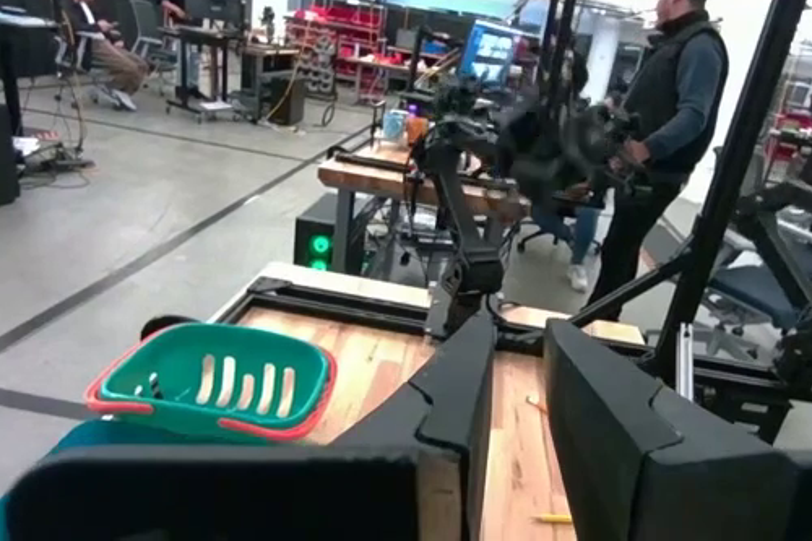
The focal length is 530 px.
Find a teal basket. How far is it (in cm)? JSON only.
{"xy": [223, 380], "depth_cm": 68.5}
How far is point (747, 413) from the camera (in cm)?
93.9
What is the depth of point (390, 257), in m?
2.852
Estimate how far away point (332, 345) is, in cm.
85.2
